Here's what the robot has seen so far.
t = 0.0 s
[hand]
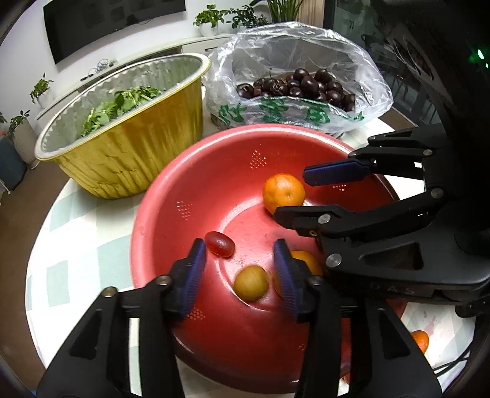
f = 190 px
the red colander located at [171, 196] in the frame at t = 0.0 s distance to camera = 13 centimeters.
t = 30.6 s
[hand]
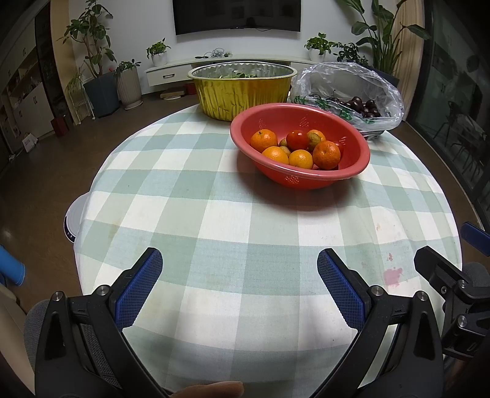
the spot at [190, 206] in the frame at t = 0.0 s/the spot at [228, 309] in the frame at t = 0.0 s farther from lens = The spot at [190, 206] in the frame at t = 0.0 s.
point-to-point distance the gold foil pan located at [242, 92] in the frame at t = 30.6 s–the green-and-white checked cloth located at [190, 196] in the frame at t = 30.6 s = 22 centimeters.
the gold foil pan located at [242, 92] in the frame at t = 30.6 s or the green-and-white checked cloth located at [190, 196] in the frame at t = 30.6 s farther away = The gold foil pan.
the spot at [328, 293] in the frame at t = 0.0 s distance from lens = 6 centimeters.
